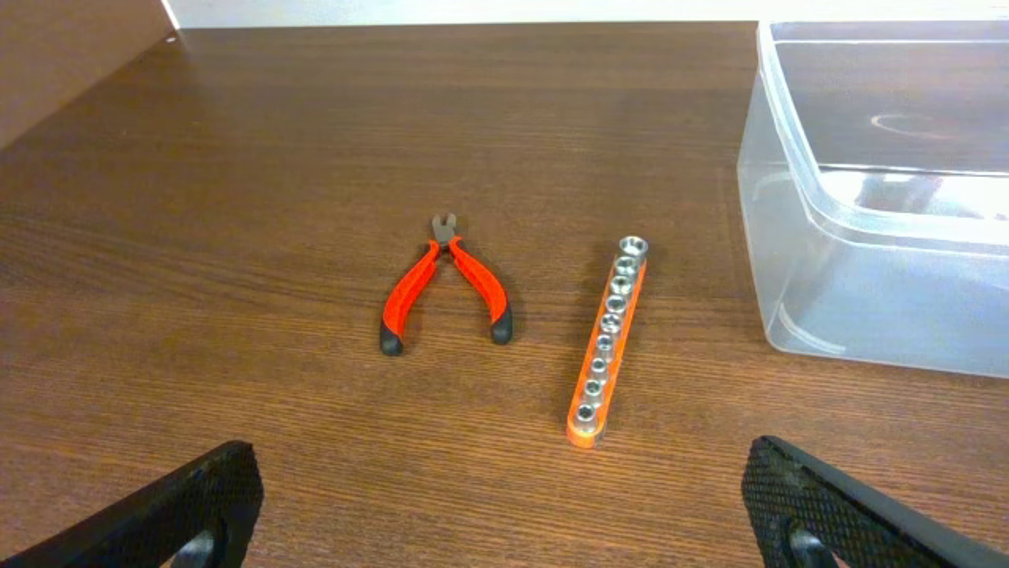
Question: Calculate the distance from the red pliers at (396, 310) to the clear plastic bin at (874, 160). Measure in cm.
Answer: 32.6 cm

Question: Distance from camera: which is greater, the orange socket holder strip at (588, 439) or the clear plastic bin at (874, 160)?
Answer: The clear plastic bin

